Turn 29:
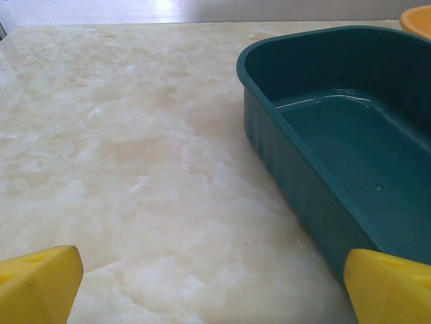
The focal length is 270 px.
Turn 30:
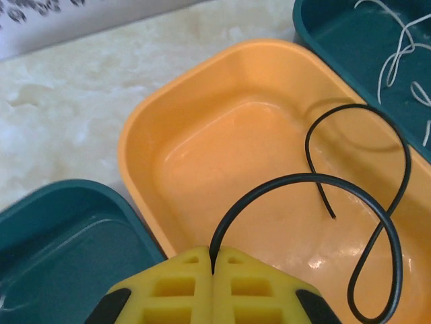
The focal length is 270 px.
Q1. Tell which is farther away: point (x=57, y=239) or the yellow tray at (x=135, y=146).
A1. point (x=57, y=239)

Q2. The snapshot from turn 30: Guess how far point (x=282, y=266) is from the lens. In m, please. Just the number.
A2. 0.21

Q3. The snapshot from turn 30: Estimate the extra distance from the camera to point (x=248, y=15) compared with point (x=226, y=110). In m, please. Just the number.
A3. 0.05

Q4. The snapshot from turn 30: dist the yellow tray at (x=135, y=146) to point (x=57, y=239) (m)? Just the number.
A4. 0.11

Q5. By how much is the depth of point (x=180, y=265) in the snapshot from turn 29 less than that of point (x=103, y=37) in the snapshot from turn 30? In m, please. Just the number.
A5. 0.13

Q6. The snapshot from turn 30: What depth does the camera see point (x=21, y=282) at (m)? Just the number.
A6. 0.21

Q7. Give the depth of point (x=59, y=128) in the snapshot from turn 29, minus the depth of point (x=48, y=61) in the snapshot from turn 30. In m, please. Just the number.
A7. -0.04

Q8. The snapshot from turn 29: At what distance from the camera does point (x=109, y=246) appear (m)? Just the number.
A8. 0.17

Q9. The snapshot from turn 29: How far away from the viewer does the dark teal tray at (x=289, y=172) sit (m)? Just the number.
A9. 0.16

